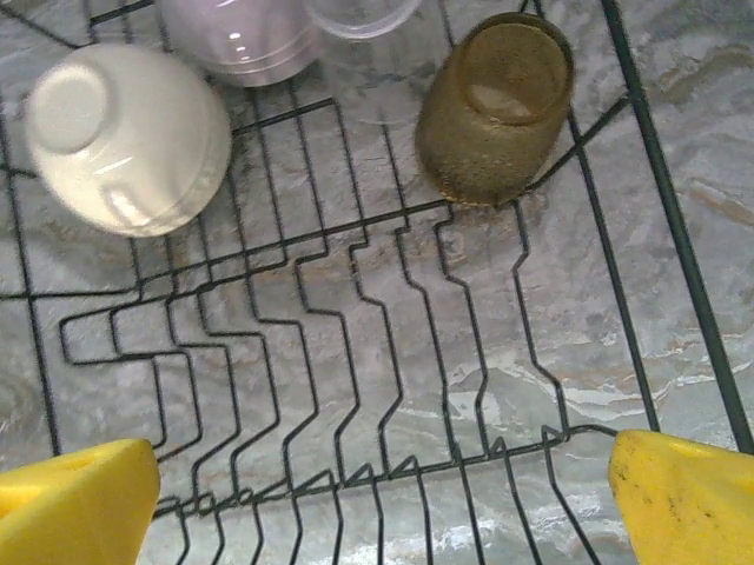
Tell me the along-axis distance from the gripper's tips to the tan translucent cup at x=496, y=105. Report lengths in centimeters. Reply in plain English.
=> For the fingertips to be even with the tan translucent cup at x=496, y=105, the arm must advance 13.1 centimeters.
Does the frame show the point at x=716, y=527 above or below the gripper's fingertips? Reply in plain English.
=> The point at x=716, y=527 appears below the gripper's fingertips in the frame.
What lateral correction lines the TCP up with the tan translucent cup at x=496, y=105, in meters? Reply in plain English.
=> Measured sideways from the fingers, the position of the tan translucent cup at x=496, y=105 is 0.048 meters right.
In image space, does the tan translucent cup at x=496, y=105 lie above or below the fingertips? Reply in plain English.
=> The tan translucent cup at x=496, y=105 appears above the fingertips in the picture.
